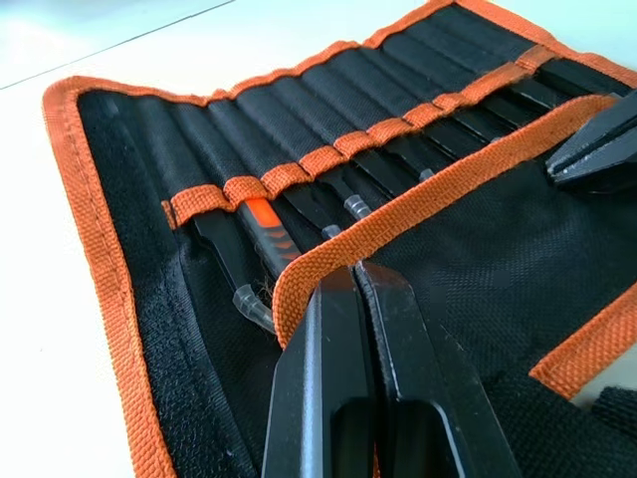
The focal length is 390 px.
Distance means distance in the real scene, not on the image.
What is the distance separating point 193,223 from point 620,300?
11.7cm

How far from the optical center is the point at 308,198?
4.93 inches

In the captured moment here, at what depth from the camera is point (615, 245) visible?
0.11m

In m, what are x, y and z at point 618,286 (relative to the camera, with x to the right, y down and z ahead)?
(0.079, 0.013, 0.102)

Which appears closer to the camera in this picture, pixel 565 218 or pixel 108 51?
pixel 565 218

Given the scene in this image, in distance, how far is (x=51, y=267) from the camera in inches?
4.77

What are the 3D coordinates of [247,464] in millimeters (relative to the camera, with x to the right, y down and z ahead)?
(-14, 44, 76)

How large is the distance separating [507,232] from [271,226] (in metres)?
0.07

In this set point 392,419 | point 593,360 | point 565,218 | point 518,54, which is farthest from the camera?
point 518,54

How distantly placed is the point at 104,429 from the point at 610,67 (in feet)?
0.68

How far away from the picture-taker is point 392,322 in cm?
7.0

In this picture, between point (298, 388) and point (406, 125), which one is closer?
point (298, 388)

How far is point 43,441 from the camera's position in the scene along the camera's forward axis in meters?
0.09

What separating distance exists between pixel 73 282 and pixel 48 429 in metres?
0.04

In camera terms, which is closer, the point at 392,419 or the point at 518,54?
the point at 392,419

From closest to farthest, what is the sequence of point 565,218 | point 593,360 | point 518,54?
point 593,360 → point 565,218 → point 518,54

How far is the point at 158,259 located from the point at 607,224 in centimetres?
12.9

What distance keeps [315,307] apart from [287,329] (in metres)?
0.01

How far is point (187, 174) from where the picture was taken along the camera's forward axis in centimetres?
12.6

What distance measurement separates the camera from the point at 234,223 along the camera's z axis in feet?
0.38

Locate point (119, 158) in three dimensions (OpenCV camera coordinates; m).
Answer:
(-0.064, -0.026, 0.127)

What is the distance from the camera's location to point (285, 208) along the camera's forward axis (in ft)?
0.41

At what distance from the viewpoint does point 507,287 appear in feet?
0.34
